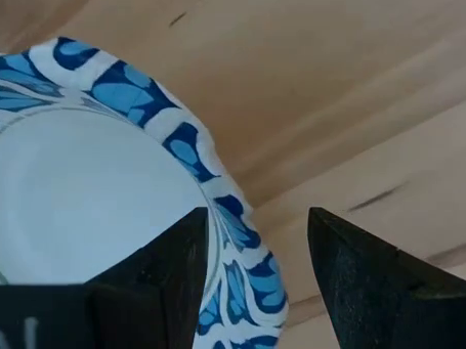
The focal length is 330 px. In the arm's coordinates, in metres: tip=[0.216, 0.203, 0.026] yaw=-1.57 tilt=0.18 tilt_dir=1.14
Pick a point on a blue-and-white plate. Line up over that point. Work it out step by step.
Blue-and-white plate: pixel (61, 163)
Spot straight below the gripper: (264, 225)
Offset right in the picture ≈ -0.092 m
Offset up in the picture ≈ 0.010 m
Picture right, in the arm's axes = (cos(yaw), sin(yaw)) = (cos(-1.57), sin(-1.57)) = (0.001, -1.000)
Picture up, in the arm's axes = (-sin(yaw), cos(yaw)) = (1.000, 0.001)
Move = offset right × picture right + offset up × picture up = -0.092 × (0.001, -1.000) + 0.010 × (1.000, 0.001) = (0.010, 0.092) m
New position = tip + move = (0.216, 0.203) + (0.010, 0.092) = (0.226, 0.295) m
Length of the move = √(0.010² + 0.092²) = 0.093 m
Lined up to begin with (within 0.02 m)? 0.093 ≥ 0.02, so no
